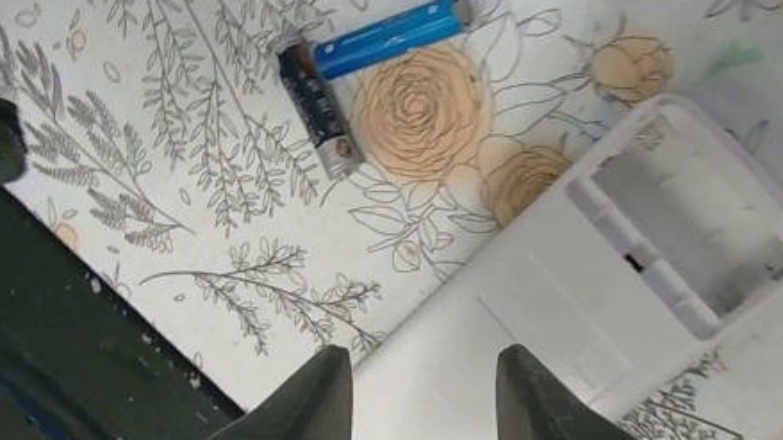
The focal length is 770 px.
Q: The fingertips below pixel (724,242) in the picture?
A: Yes.
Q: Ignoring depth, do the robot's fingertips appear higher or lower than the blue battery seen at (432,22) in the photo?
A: Lower.
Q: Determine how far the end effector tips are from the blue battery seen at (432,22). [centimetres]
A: Roughly 9.2 centimetres.
